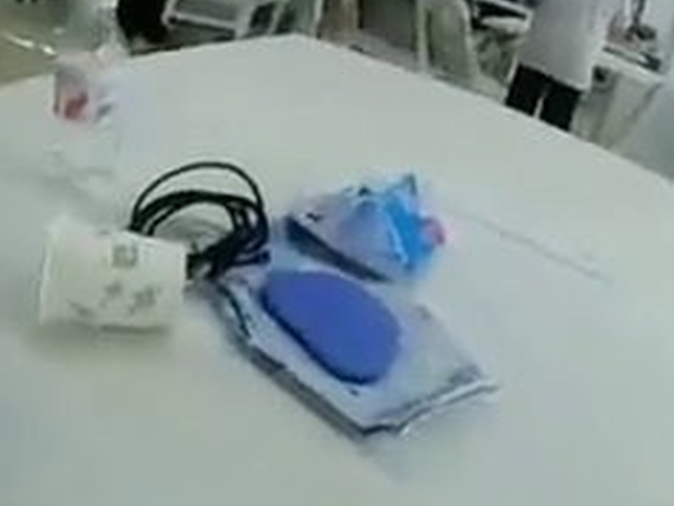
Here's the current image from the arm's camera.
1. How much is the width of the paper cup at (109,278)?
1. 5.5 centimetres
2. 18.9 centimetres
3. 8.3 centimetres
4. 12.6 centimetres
1. 5.5 centimetres
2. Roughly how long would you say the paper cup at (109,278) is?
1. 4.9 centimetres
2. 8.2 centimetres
2. 8.2 centimetres
